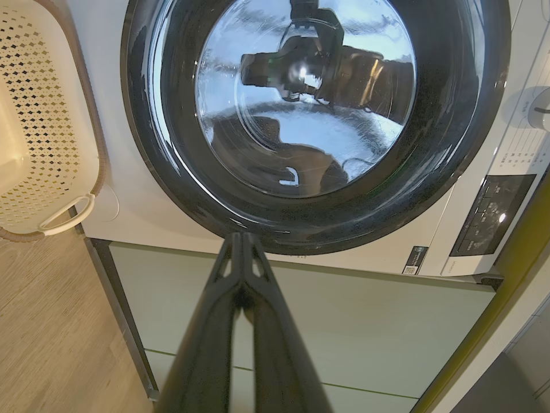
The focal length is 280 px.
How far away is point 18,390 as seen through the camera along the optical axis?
46.8cm

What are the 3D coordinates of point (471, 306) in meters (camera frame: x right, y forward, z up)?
(0.349, 0.536, -0.178)

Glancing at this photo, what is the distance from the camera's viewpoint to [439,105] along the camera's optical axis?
375 millimetres

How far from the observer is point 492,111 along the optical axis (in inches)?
13.81

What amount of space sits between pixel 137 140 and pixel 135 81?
0.087m

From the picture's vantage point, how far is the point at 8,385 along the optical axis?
0.445 m

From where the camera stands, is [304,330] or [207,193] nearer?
[207,193]

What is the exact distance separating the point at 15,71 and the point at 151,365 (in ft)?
2.839

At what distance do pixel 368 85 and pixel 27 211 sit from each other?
52.4cm

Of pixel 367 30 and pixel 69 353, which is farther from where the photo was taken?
pixel 69 353

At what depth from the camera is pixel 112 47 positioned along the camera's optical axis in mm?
380

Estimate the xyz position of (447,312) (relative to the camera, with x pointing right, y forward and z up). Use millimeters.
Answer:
(315, 552, -195)

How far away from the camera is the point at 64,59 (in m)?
0.380

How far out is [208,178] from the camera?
44.4 cm

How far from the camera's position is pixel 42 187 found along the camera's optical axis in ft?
1.401

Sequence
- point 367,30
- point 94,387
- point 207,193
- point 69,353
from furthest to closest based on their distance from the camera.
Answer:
point 94,387
point 69,353
point 207,193
point 367,30

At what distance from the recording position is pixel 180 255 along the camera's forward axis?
0.576 meters

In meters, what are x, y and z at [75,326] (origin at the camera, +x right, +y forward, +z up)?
(-0.472, 0.615, -0.287)

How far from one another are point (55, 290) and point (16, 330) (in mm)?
101

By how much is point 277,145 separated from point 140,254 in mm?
391

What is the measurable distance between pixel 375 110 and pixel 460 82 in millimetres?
98

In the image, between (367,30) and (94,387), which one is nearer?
(367,30)

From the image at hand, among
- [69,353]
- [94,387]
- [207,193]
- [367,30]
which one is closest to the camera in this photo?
[367,30]
